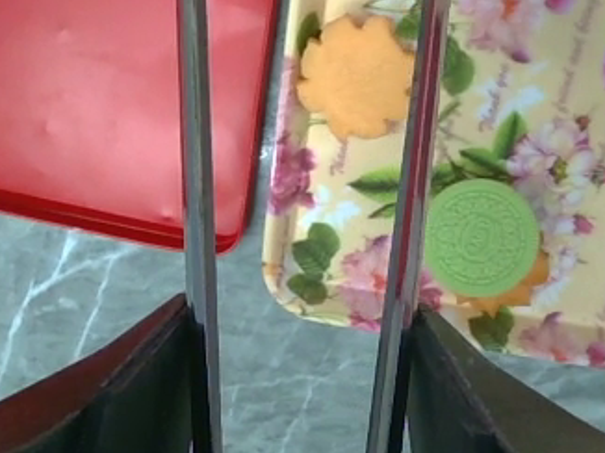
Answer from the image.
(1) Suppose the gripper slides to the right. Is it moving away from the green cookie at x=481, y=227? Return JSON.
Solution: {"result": false}
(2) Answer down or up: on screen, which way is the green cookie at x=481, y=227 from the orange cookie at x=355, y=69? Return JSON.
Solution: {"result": "down"}
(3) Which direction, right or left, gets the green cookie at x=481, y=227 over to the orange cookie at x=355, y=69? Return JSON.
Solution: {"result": "left"}
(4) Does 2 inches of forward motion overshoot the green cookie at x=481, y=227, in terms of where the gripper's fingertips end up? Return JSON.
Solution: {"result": false}
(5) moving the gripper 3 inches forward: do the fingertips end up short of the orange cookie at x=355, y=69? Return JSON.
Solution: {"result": true}
